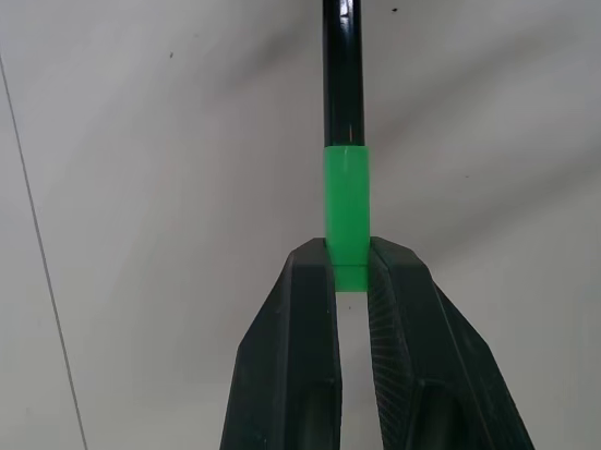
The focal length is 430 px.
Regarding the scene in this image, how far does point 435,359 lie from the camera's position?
0.062 meters

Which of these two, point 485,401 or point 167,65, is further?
point 167,65

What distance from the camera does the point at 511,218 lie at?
0.481 ft

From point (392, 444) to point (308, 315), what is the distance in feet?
0.088

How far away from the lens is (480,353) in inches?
2.60

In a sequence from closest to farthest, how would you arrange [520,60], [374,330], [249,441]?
[249,441], [374,330], [520,60]

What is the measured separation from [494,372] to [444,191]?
99mm

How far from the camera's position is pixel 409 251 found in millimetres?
86

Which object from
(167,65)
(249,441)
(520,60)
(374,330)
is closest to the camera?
(249,441)

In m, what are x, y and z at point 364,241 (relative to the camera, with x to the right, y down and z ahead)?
(0.014, 0.004, 0.094)

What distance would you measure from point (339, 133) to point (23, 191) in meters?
0.239

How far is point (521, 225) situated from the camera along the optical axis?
0.476 feet

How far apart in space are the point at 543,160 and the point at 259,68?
4.66 inches

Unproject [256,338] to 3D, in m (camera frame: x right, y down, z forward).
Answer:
(-0.007, 0.018, 0.069)

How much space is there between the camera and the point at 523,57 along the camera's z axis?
149 millimetres

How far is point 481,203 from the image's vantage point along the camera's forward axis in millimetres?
150

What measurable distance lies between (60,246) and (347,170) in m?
0.206

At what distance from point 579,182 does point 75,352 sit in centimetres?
24.3

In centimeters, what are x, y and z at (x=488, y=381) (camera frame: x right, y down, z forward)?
(2.7, 2.3, 6.2)

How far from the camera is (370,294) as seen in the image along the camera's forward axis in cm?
9.0

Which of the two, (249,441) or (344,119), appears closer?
(249,441)

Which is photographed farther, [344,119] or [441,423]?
[344,119]

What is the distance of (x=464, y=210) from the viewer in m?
0.152
